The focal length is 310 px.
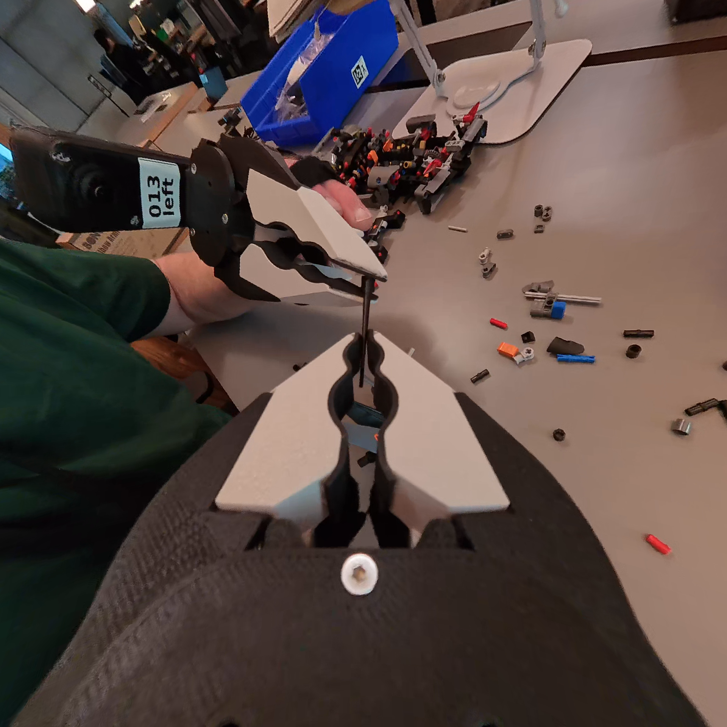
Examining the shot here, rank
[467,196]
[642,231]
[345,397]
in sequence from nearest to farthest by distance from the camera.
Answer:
[345,397] → [642,231] → [467,196]

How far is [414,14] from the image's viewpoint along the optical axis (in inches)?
83.01

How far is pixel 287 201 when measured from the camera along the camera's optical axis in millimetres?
165

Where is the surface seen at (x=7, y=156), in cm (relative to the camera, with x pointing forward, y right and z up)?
(419.5, -489.3, 284.1)

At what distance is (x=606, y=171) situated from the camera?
0.954 feet

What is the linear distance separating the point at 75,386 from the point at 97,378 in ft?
0.066

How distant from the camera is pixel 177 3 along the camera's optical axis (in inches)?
190.84

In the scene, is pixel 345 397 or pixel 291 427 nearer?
pixel 291 427

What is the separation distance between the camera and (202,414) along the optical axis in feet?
1.135

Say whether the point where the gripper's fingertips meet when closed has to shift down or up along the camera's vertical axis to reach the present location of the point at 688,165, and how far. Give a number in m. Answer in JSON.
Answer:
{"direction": "up", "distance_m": 0.152}

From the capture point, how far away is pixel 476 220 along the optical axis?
1.116ft

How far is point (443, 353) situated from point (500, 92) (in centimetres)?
37.5

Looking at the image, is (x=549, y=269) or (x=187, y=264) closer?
(x=549, y=269)

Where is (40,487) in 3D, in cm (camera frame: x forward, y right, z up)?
(21.0, -22.3, -8.5)

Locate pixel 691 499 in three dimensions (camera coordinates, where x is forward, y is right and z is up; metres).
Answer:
(0.178, 0.192, -0.079)

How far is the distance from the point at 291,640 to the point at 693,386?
0.900ft

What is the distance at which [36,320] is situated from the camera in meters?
0.253

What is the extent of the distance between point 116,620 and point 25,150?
198mm

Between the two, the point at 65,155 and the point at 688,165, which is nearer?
the point at 65,155

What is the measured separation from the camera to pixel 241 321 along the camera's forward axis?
478 millimetres

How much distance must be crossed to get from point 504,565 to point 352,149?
53.3 cm

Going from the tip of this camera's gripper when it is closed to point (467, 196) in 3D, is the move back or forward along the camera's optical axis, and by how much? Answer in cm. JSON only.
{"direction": "forward", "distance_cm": 21.1}

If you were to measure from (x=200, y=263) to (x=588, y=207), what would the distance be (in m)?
0.437

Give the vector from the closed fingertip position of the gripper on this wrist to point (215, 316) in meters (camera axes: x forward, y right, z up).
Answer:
(0.287, -0.214, 0.053)

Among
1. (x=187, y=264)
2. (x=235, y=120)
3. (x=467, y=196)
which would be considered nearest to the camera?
(x=467, y=196)

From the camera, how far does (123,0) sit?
14.844 feet

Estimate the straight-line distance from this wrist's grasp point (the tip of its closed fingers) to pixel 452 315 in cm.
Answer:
17.9
